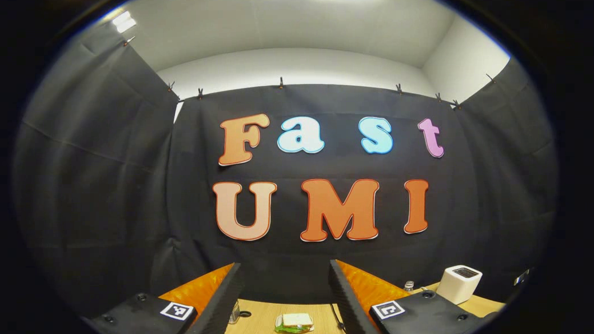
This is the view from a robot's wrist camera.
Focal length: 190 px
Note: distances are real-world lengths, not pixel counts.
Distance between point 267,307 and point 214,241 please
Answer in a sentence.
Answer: In the real scene, point 267,307 and point 214,241 are separated by 473 mm, point to point.
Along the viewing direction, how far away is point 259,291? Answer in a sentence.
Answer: The z-distance from the camera to point 259,291 is 705 mm.
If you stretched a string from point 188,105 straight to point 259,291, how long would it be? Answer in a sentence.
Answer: The straight-line distance between point 188,105 and point 259,291 is 1426 mm.
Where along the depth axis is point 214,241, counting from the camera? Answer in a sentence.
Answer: Point 214,241 lies at roughly 807 mm from the camera.
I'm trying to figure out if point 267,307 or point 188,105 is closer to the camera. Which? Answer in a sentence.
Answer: Out of point 267,307 and point 188,105, closest to the camera is point 267,307.
